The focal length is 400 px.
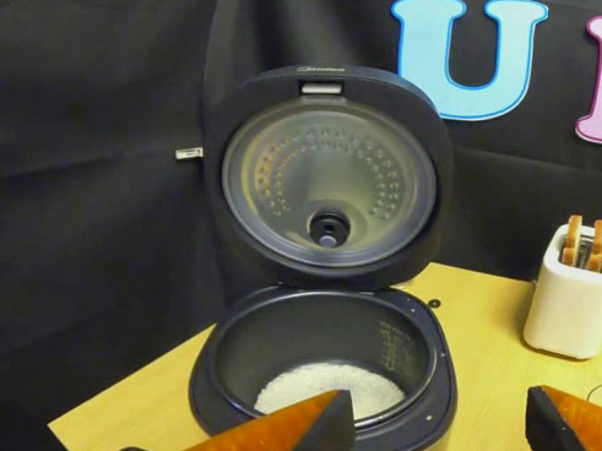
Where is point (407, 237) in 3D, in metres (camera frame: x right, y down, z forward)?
(0.109, 0.014, 0.391)

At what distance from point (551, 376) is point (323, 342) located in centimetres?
32.0

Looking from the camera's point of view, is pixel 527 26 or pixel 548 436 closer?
pixel 548 436

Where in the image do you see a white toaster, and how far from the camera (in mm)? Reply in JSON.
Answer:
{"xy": [575, 294], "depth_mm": 409}

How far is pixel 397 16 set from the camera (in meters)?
0.728

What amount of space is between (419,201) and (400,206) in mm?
21

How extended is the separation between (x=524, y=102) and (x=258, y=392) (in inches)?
27.88

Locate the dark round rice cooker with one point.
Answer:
(325, 382)

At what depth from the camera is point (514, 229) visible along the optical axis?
0.697 meters

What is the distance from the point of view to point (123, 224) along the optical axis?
88.6cm

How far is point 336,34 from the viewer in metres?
0.824

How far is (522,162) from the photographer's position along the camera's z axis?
0.654m

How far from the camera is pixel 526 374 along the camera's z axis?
43.8 centimetres

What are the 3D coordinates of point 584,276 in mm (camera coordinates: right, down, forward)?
(352, 79, 398)

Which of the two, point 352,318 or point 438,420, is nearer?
point 438,420

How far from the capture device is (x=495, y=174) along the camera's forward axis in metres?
0.693

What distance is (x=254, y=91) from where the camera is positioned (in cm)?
30.7

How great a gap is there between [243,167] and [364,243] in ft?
0.502

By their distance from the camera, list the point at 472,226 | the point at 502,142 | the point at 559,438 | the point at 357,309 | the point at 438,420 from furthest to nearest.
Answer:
the point at 472,226
the point at 502,142
the point at 357,309
the point at 438,420
the point at 559,438
